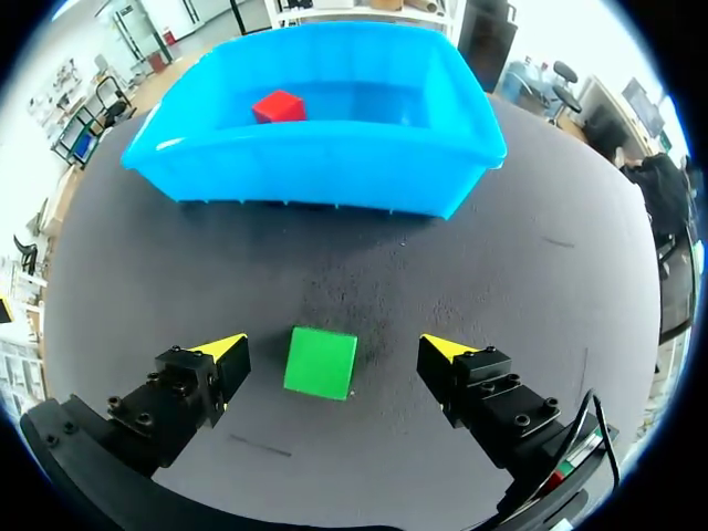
Comparing the red cube at pixel 279,105 and the blue plastic box at pixel 321,167, the smaller distance from the camera belongs to the blue plastic box.
By my estimate, the green cube at pixel 321,363 is 3.8 in from the camera.
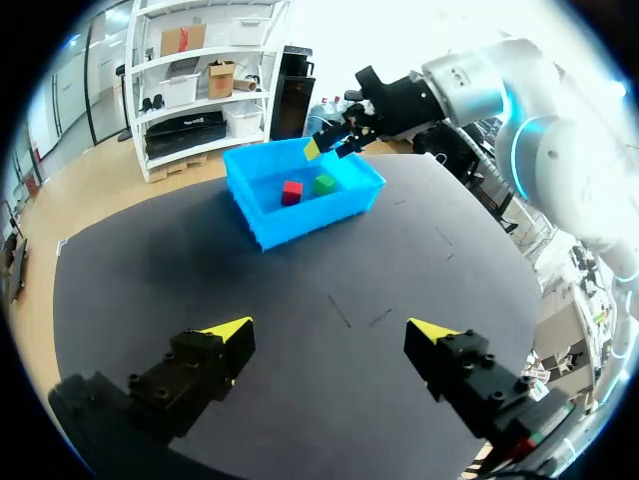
Comparing the box at pixel 263,224 and the spot at 222,123, the smaller distance from the camera belongs to the box at pixel 263,224.
By my estimate, the spot at 443,156 is 60.3 in from the camera.
